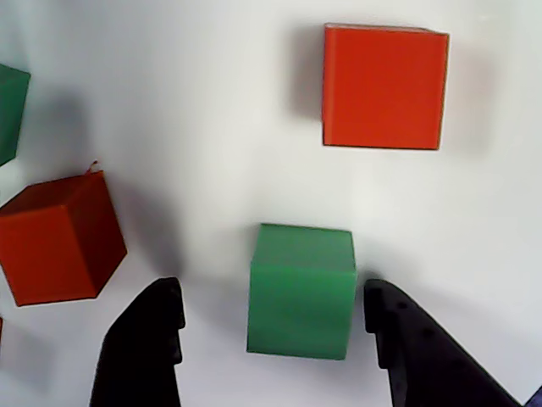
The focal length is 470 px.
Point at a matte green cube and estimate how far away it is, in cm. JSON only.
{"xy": [303, 273], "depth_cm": 9.4}
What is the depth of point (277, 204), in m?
0.105
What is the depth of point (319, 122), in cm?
9.9
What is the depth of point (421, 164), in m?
0.103
